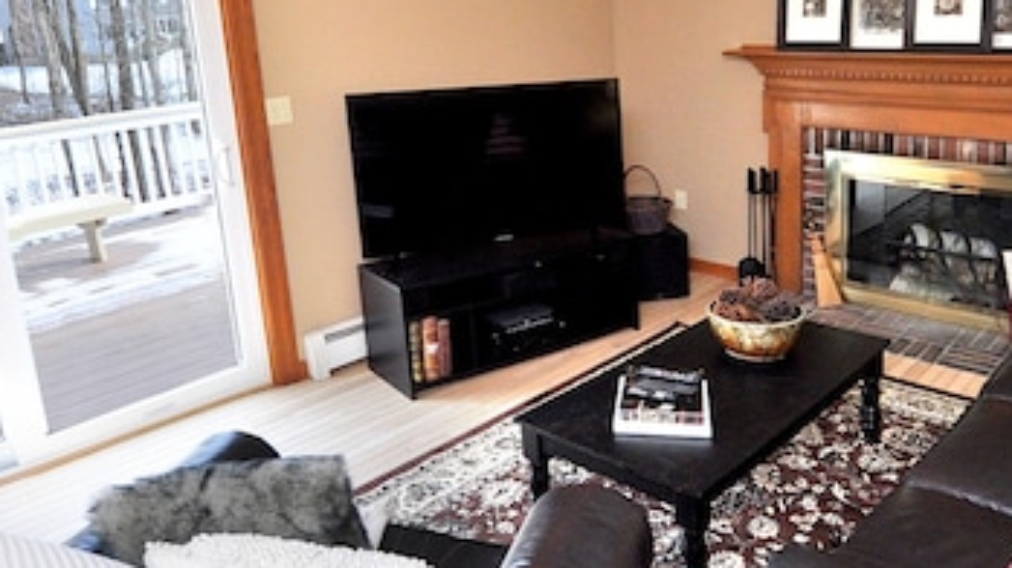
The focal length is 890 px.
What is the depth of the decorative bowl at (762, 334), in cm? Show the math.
Endpoints: (706, 317), (805, 320)
Real size ≈ 30.2 cm
Size in the image = √((805 − 706)² + (320 − 317)²) = 99 px
Depth = focal length × real size / size in the image = 890 × 30.2 / 99 = 271.5 cm
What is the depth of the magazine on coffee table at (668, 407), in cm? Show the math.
Endpoints: (614, 404), (710, 404)
Real size ≈ 26.5 cm
Size in the image = 710 − 614 = 96 px
Depth = focal length × real size / size in the image = 890 × 26.5 / 96 = 245.7 cm
